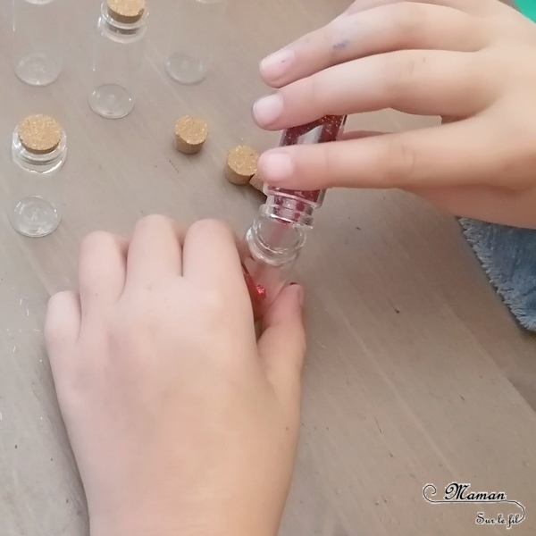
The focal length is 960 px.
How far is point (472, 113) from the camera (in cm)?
34.6
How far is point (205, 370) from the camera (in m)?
0.323
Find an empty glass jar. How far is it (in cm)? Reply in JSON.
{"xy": [37, 175], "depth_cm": 36.4}
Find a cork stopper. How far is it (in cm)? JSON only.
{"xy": [39, 134], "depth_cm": 34.4}
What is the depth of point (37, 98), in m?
0.381
